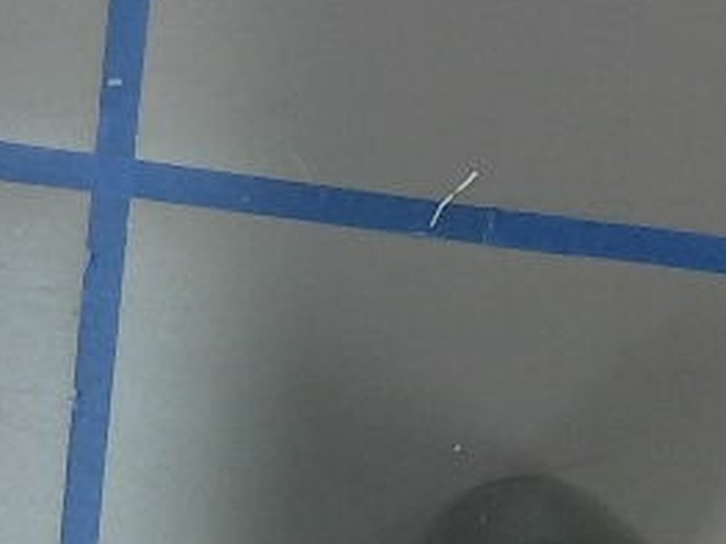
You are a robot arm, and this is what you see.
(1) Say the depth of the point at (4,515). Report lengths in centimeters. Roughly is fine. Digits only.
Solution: 35
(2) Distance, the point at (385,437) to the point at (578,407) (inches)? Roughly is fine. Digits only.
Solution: 2
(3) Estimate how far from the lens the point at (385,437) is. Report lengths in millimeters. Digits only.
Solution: 348
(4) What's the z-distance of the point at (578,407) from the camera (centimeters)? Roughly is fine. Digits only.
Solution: 35
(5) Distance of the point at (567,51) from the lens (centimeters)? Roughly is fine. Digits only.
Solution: 34
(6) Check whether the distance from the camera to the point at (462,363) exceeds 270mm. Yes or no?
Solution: Yes
